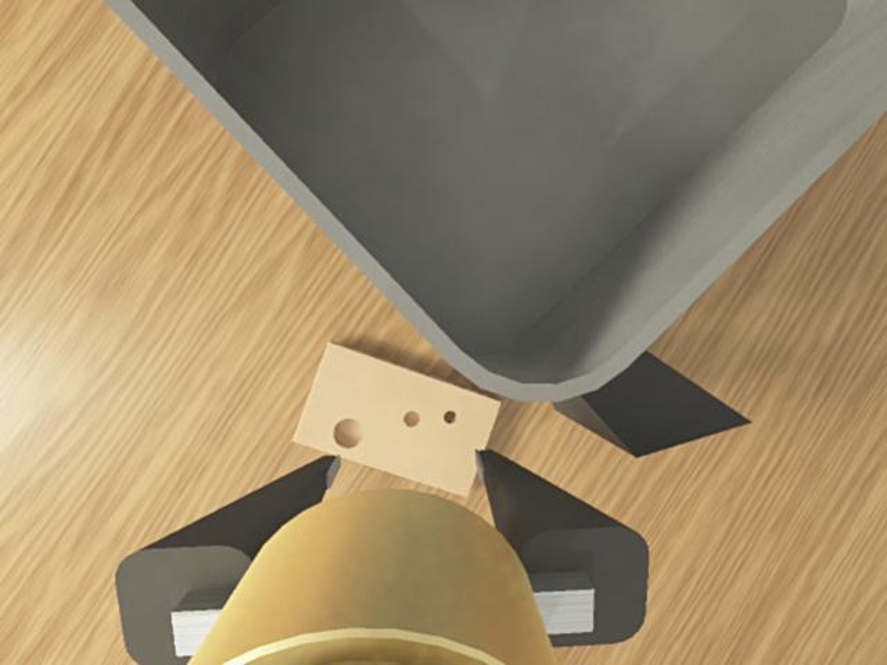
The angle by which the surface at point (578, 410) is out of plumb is 0 degrees.
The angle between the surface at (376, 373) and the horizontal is 0 degrees.
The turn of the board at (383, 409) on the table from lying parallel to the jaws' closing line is 21 degrees.
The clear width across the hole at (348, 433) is 1.6 cm.
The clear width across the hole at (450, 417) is 0.7 cm.
